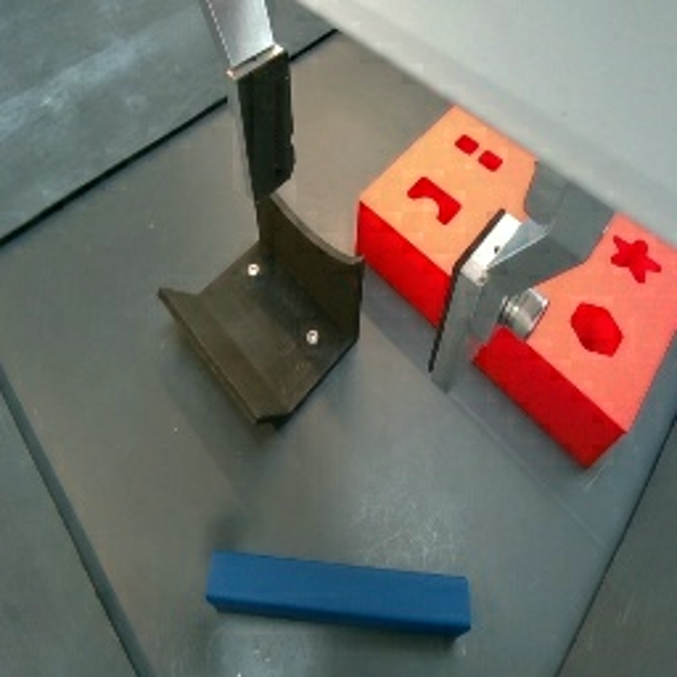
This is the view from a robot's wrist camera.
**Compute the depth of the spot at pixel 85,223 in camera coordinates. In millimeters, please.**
402 millimeters

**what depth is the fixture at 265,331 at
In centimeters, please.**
33.9 centimeters

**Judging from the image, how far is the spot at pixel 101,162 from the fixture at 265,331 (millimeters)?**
240 millimeters

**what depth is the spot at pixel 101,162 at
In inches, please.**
16.6 inches

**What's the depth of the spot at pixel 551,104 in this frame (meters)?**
0.066 meters

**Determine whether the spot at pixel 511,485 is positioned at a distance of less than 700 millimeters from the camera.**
yes

